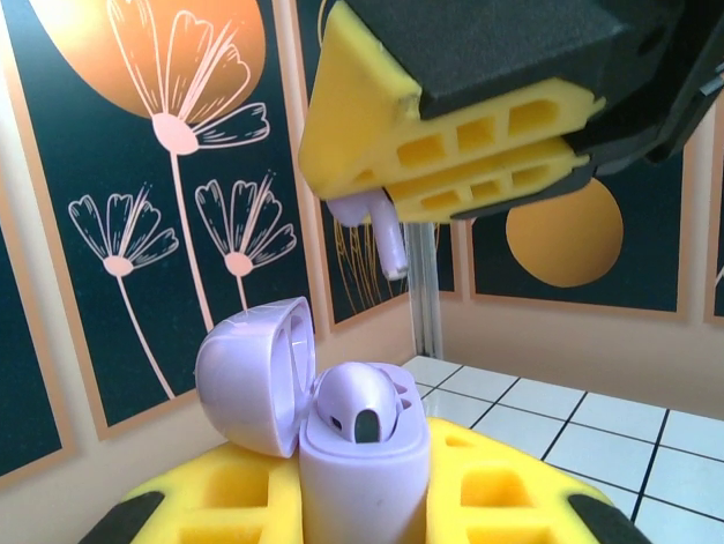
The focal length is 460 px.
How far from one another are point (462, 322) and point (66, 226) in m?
0.658

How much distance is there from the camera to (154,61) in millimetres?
492

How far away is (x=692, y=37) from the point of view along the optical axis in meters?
0.088

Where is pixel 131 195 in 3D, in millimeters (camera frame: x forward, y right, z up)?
(481, -245, 81)

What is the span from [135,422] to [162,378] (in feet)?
0.174

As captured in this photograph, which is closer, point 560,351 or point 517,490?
point 517,490

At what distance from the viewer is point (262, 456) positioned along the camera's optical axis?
71mm

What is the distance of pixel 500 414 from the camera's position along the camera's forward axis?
62.9cm

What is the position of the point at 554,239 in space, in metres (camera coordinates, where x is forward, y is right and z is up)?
(0.724, 0.306, 0.051)

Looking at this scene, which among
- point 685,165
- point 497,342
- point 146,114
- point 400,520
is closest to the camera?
point 400,520

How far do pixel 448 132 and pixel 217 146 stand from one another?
1.699 feet

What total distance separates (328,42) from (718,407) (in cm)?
76.1

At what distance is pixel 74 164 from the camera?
0.439 metres

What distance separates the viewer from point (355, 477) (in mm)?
61

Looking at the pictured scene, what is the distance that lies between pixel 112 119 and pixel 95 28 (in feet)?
0.283

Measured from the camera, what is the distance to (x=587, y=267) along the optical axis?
0.701 meters

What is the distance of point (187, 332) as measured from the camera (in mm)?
539

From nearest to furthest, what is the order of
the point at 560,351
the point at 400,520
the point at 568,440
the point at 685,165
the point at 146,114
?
the point at 400,520 → the point at 146,114 → the point at 568,440 → the point at 685,165 → the point at 560,351

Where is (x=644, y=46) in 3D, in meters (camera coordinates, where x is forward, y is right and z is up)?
(0.084, 0.052, 0.041)

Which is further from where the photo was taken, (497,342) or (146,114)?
(497,342)

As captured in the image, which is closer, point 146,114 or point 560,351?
point 146,114

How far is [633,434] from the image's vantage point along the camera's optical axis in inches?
21.76

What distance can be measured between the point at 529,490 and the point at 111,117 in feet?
1.713
